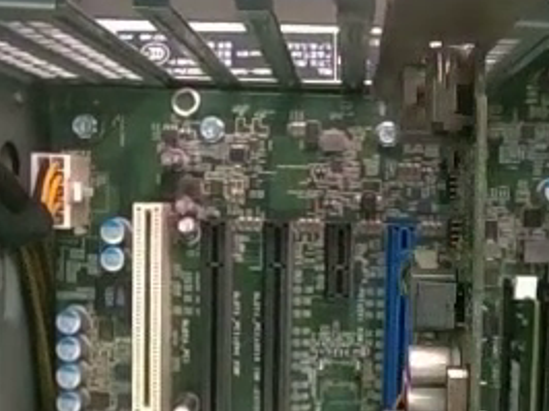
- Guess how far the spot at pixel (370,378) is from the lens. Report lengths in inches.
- Roughly 10.6 inches
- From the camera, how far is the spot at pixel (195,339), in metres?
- Roughly 0.275 metres
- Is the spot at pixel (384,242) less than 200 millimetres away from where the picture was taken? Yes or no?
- No
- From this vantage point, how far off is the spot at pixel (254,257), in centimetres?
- Roughly 27.4 centimetres
